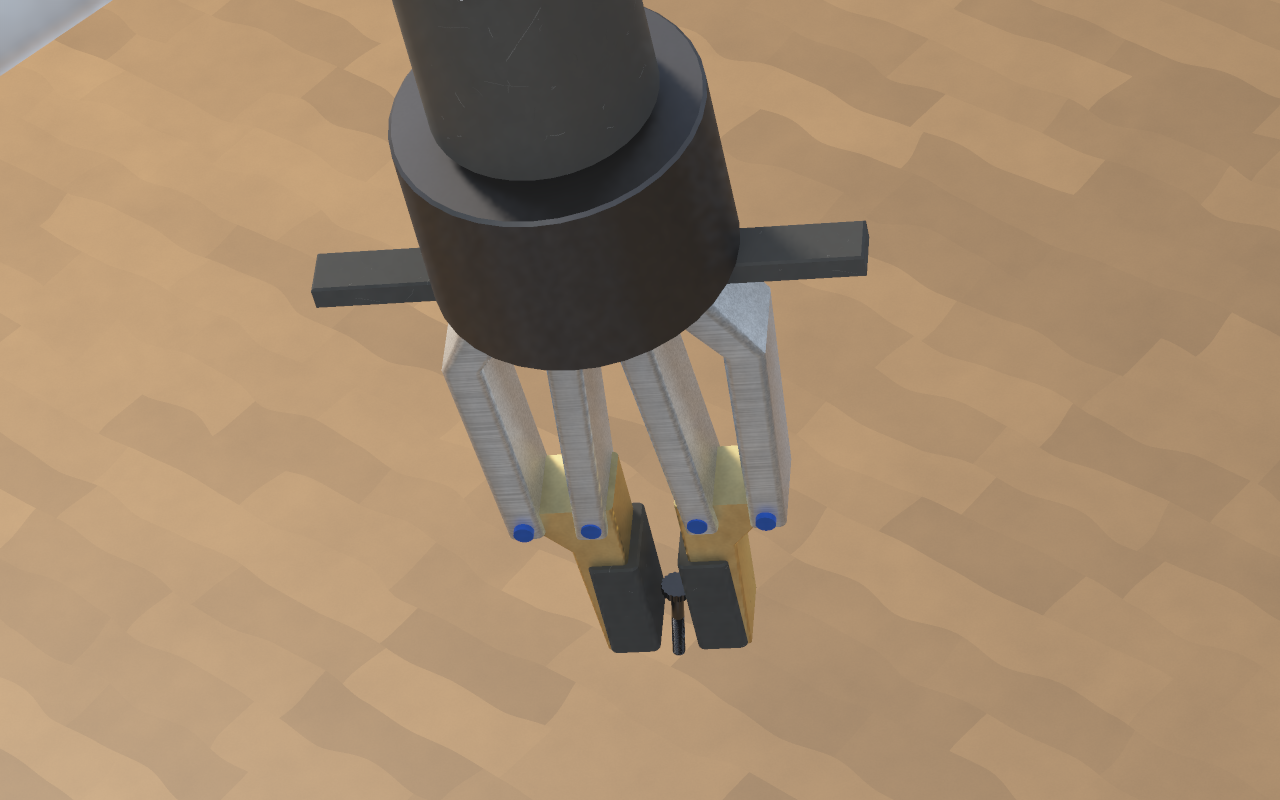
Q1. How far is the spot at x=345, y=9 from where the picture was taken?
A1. About 2.46 meters.

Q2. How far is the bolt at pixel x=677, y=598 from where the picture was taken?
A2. About 0.99 meters.

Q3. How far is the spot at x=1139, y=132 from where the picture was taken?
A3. About 2.28 meters.

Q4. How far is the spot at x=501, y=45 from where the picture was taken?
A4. About 0.84 meters.

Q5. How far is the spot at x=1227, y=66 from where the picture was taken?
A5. About 2.31 meters.

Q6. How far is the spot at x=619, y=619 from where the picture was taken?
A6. About 0.99 meters.

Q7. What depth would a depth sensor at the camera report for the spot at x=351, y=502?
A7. About 2.18 meters.

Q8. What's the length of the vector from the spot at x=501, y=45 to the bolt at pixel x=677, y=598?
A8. About 0.20 meters.

